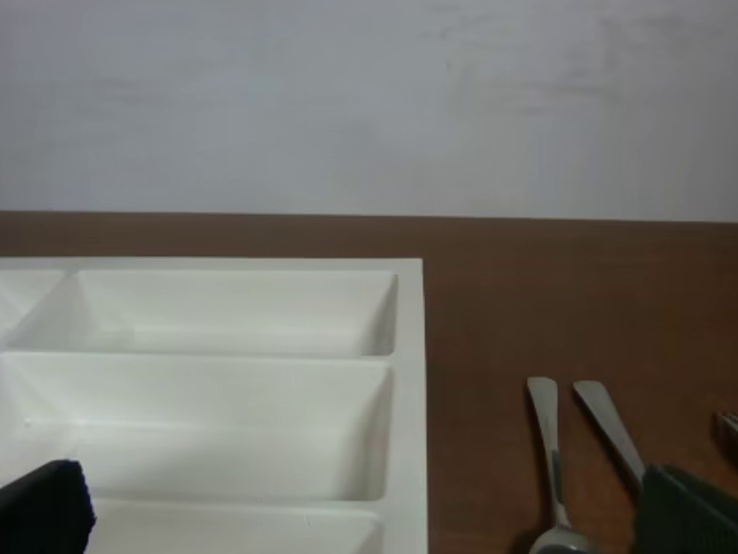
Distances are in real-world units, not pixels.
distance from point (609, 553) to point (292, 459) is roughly 17 cm
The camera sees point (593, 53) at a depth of 53 cm.
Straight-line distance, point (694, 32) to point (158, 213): 57 cm.
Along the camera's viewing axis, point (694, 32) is 51 cm out.
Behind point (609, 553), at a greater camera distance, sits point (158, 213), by 38 cm.
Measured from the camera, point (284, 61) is 56 cm away.
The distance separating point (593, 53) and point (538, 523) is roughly 43 cm.
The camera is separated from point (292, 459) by 32 cm.
